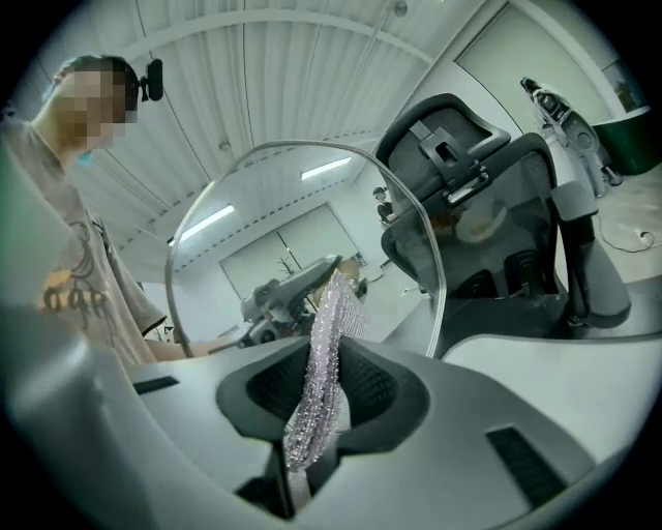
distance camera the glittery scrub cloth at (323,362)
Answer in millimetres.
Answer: roughly 90 mm
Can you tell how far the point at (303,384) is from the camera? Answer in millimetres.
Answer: roughly 84 mm
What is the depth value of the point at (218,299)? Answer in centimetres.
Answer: roughly 331.1 cm
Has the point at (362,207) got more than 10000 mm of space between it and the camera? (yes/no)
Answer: no
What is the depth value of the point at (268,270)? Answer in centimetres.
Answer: roughly 394.7 cm
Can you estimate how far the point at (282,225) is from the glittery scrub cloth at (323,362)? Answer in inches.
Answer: roughly 171.1 in
